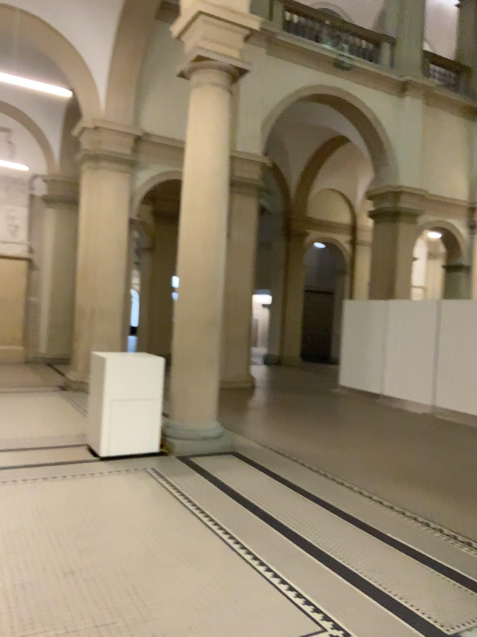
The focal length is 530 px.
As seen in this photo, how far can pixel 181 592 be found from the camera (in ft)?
9.26

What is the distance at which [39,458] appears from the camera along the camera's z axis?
4824 millimetres

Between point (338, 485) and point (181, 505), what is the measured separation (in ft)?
4.75

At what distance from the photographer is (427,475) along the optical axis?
16.3 feet

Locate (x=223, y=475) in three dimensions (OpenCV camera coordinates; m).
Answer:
(-0.14, 1.41, 4.75)

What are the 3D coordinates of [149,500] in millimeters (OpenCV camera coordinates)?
(-694, 1406, 4090)

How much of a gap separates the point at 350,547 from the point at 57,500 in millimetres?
2158

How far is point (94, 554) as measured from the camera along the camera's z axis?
3.17m

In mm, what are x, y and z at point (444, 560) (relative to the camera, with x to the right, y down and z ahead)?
(1293, 1530, 3357)

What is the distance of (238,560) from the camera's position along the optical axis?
3211 mm

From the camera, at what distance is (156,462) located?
4.99 metres

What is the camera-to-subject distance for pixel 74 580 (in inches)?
114

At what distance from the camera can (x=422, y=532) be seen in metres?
3.76

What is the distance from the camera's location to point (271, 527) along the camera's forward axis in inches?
146
